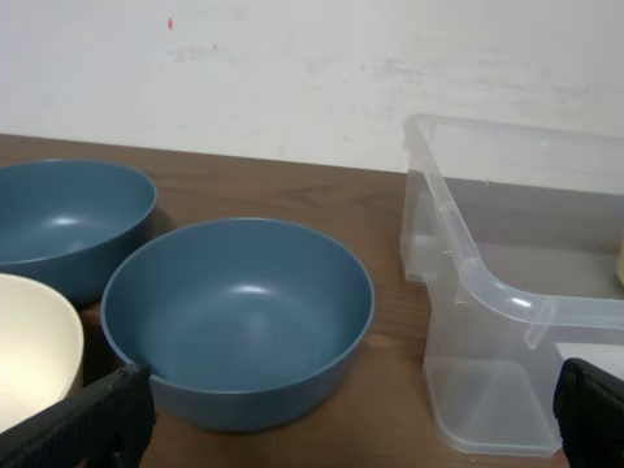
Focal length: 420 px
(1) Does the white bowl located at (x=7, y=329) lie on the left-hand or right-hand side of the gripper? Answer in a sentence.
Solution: To reach the white bowl located at (x=7, y=329), the hand has to go left.
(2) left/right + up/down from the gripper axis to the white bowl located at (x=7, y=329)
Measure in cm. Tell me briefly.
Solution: Go 20.9 cm left and 9.3 cm down.
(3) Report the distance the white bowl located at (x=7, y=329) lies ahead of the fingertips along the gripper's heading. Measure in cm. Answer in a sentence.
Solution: The approach depth from the fingertips to the white bowl located at (x=7, y=329) is about 13.4 cm.
